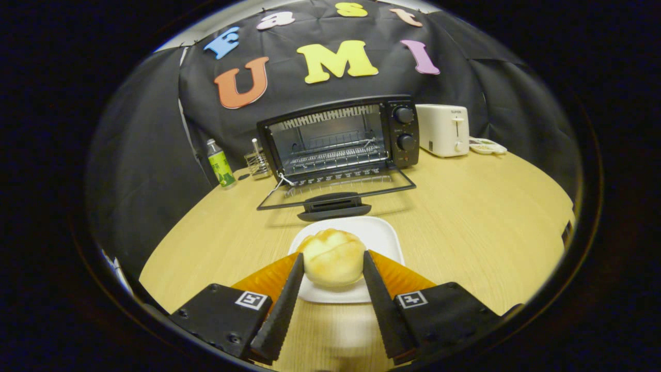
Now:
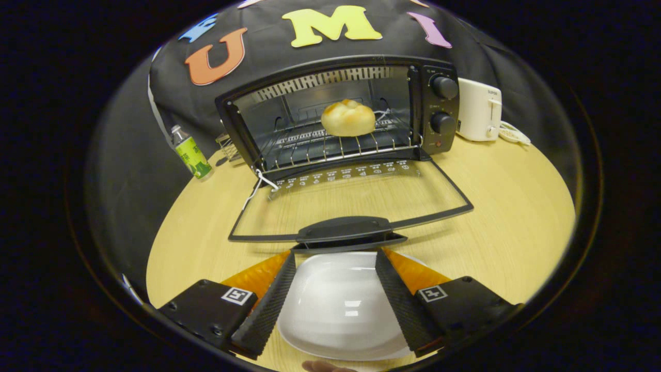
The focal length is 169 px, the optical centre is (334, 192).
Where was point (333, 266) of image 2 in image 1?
[323, 228]
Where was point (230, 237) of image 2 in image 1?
[256, 208]
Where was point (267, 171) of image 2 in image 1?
[287, 175]
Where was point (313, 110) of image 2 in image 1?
[320, 140]
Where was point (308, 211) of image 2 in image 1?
hidden
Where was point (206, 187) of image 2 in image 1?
[228, 195]
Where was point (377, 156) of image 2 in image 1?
[358, 166]
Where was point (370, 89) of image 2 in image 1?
[364, 123]
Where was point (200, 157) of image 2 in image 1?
[227, 169]
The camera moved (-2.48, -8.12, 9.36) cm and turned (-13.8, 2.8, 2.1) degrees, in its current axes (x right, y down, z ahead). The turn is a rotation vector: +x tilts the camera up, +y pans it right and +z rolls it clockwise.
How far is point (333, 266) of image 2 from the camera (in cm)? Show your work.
Same point in image 1: (323, 228)
Lens distortion: too large to triangulate
Depth ≈ 14.9 cm
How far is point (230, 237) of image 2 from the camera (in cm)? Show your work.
Same point in image 1: (256, 208)
Lens distortion: too large to triangulate
Depth ≈ 15.0 cm
